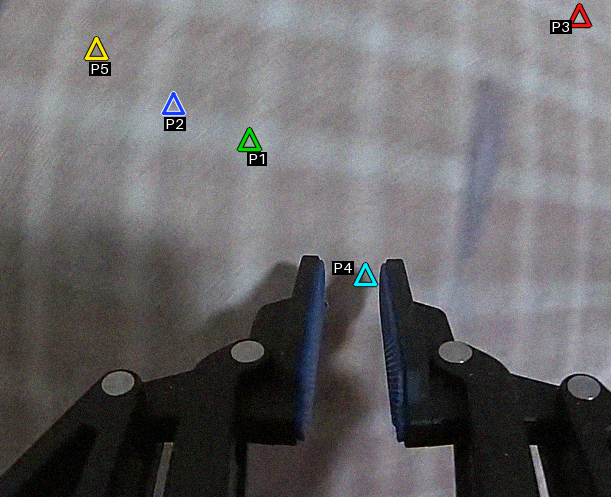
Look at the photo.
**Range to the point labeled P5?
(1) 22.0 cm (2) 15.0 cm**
2

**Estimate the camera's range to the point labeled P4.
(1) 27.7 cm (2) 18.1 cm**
2

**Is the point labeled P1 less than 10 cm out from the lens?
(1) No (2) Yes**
1

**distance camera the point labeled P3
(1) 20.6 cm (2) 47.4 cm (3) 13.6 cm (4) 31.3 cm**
1

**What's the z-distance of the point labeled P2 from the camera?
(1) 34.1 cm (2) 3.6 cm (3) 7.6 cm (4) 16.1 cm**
4

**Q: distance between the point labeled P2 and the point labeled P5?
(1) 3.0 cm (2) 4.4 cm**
2

